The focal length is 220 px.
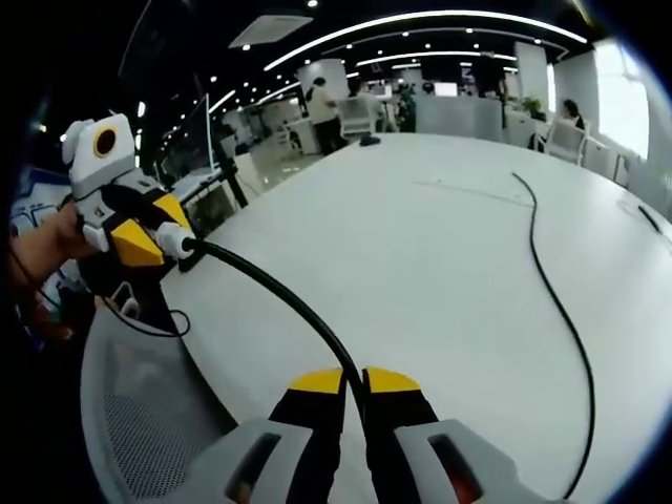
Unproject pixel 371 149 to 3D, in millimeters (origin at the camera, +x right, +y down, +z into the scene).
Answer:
(105, -457, 831)

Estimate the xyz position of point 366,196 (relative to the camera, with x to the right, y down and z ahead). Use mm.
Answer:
(49, -147, 497)

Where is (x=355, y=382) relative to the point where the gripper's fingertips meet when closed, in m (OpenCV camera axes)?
(0.001, 0.001, -0.024)

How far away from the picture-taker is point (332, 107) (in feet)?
9.307

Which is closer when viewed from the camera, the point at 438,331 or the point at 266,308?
the point at 438,331

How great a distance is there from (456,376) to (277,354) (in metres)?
0.202

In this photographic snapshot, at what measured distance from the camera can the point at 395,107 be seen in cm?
286.2

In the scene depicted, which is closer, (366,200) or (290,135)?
(366,200)

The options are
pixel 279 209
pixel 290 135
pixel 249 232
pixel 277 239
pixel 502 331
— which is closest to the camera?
pixel 502 331

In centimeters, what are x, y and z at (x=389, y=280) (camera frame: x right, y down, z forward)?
(5.9, 2.7, 29.6)

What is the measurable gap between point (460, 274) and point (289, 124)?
454.1 centimetres

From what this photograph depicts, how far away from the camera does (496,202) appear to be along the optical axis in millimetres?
383

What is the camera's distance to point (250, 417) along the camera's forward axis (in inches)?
7.21

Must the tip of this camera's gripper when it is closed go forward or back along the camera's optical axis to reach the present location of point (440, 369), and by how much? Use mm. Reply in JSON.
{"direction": "forward", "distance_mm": 65}

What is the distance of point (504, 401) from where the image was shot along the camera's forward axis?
14.0 cm

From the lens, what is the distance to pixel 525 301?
211mm

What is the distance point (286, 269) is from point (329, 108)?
3421mm

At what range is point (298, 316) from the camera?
0.926 feet

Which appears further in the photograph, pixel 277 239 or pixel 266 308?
pixel 277 239

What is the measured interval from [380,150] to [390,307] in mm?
726

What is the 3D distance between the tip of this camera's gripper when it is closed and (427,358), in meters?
0.118

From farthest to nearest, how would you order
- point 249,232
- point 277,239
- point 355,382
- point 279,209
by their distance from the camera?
point 279,209, point 249,232, point 277,239, point 355,382

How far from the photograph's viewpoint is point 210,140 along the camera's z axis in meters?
0.471

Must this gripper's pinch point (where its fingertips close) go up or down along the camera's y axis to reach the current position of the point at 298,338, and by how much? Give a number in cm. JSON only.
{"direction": "down", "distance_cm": 3.4}

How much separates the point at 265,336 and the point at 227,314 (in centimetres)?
9.4

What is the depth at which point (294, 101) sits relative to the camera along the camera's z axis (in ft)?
14.431

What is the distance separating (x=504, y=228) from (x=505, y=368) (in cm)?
25.6
